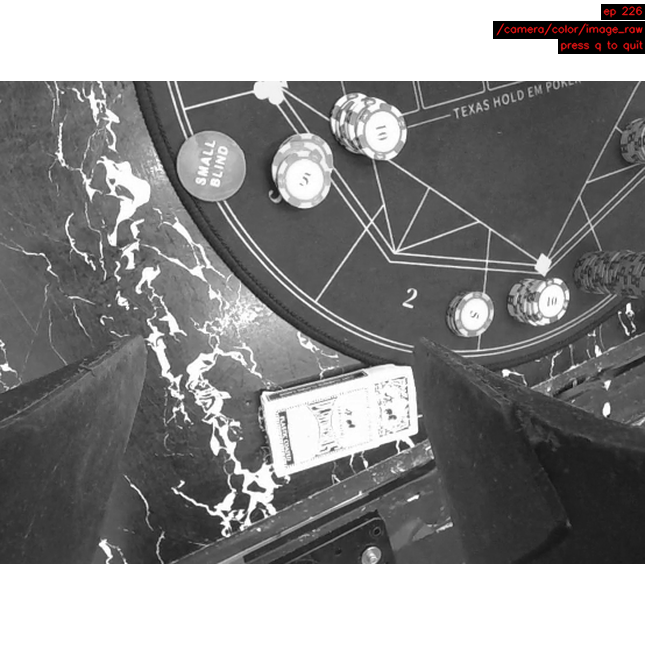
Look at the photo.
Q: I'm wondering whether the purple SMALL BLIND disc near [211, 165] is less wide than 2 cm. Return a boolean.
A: false
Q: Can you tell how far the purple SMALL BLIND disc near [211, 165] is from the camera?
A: 31.5 cm
